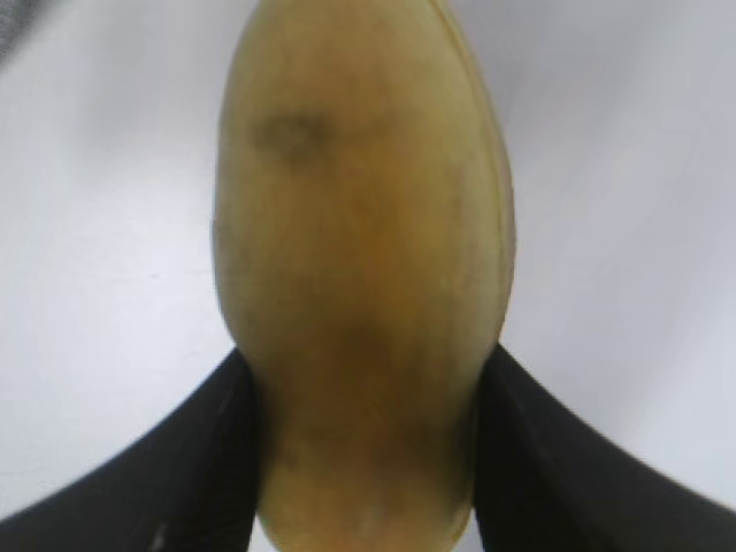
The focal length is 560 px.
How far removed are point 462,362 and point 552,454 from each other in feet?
0.077

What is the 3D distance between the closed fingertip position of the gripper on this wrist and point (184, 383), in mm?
93

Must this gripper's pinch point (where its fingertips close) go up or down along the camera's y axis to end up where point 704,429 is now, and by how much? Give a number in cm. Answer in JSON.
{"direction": "down", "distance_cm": 4.8}

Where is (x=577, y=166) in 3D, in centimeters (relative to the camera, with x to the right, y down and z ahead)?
(6.5, -2.8, 17.9)

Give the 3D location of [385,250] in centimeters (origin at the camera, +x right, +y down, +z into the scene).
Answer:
(0.2, -0.1, 8.7)

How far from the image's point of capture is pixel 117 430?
19.3cm

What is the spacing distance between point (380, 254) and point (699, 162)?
0.147 metres

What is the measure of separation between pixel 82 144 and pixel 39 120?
0.011 metres

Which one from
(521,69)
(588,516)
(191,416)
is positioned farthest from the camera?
(521,69)

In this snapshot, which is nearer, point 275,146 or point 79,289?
point 275,146

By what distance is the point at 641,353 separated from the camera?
8.50 inches

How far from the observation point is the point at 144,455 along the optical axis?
7.5 centimetres

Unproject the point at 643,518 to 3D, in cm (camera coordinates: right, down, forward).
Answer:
(2.9, 2.8, 6.1)

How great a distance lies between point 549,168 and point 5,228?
16.0 centimetres

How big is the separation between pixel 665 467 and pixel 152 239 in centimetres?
22.9

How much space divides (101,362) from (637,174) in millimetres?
182

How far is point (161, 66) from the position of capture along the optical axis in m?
0.148

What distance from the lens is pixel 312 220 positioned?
0.087 metres

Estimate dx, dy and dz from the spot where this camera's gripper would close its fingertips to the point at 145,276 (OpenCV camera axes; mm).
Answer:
(-67, -19, 50)

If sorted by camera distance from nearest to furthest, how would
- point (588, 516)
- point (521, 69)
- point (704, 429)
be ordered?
point (588, 516) → point (521, 69) → point (704, 429)

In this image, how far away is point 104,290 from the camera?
171 mm

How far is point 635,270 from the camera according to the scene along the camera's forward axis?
19.9 cm

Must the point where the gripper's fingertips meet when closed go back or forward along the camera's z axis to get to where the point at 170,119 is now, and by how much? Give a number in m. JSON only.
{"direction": "forward", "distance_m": 0.032}

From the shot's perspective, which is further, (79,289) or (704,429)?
(704,429)

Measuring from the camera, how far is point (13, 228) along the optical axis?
0.159 m

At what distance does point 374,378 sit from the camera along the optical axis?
9.0cm

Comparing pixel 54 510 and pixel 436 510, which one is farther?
pixel 436 510
